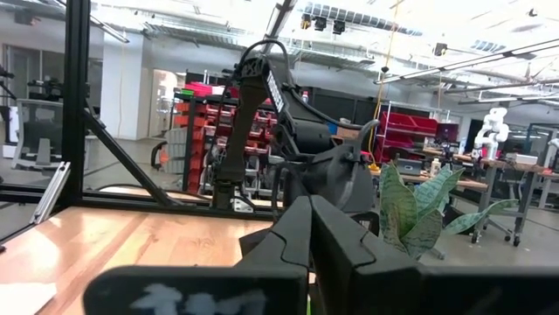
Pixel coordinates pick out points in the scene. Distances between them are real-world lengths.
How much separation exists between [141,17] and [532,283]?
208.60 inches

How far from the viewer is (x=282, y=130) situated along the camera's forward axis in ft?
1.25

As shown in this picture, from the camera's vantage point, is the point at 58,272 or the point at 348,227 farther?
the point at 58,272

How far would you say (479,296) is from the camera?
3.5 cm

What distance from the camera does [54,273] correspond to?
41.3 cm

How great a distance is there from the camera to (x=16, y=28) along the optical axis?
3857mm

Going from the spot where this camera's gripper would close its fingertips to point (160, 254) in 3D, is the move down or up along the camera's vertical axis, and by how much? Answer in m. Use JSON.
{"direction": "down", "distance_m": 0.155}

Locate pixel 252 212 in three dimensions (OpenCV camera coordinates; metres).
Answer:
(-0.075, 0.143, 0.750)

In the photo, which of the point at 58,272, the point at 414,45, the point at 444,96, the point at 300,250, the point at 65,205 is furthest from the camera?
the point at 444,96

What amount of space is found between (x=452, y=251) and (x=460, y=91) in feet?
10.06

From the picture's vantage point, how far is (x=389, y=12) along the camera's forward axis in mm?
3574

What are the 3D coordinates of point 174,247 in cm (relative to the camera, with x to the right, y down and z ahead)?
(-20.6, 17.1, 54.0)

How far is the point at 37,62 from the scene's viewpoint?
3.91 m

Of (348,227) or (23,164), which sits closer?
(348,227)

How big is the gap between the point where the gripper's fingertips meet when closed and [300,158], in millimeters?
242

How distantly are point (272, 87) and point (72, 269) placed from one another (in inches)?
16.53

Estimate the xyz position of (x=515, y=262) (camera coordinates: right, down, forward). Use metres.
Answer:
(2.315, 1.020, 2.748)

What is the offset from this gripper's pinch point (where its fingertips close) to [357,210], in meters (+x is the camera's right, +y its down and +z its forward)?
(0.074, 0.039, 0.202)

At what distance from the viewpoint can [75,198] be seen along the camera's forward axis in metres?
0.66

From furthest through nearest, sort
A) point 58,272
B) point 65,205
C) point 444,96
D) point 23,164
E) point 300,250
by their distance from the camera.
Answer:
point 444,96 > point 23,164 > point 65,205 > point 58,272 > point 300,250

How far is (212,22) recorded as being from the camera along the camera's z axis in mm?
4223

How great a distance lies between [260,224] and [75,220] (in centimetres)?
40.5

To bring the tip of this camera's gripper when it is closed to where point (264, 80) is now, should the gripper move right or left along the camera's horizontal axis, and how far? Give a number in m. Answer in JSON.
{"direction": "left", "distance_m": 0.040}

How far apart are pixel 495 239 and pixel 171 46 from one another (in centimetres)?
537.4

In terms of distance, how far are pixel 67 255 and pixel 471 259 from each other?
319.4cm

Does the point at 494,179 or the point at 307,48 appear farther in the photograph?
the point at 307,48

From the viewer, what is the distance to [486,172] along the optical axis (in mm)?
3032
